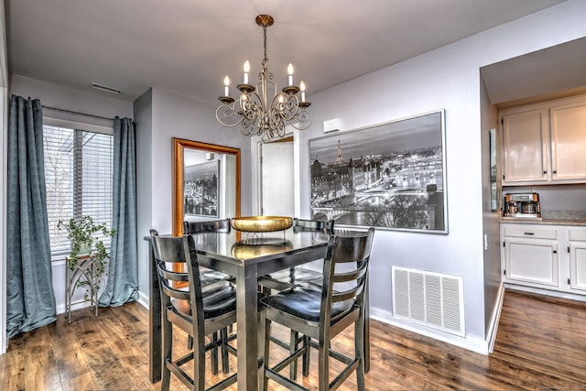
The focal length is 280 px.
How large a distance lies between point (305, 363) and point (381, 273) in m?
1.23

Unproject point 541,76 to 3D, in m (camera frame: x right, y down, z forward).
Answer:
(2.09, -1.00, 2.32)

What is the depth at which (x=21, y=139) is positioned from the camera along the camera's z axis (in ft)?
8.67

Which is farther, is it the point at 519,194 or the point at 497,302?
the point at 519,194

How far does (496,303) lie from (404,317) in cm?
111

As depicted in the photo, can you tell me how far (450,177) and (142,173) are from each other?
3.29 meters

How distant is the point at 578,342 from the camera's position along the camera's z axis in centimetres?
231

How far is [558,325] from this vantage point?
8.57 feet

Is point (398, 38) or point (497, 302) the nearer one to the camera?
point (398, 38)

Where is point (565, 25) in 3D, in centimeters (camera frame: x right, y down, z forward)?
(182, -114, 184)

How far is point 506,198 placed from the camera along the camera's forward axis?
13.2ft

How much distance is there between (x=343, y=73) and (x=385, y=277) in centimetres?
212

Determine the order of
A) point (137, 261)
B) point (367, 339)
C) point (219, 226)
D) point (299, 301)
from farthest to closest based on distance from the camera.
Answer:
point (137, 261) > point (219, 226) > point (367, 339) > point (299, 301)

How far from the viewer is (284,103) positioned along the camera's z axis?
6.62ft

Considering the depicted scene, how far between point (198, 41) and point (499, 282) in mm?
4122

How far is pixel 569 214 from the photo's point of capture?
3.61 metres

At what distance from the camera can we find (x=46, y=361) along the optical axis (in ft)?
7.00

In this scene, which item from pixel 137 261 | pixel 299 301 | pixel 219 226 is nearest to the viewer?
pixel 299 301

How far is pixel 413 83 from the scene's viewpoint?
2551 mm

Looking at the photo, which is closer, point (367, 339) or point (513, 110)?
point (367, 339)

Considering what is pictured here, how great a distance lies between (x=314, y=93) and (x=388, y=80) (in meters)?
0.95

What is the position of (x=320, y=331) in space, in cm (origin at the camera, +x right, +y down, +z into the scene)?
(14, 69, 138)

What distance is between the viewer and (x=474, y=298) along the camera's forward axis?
2.21m
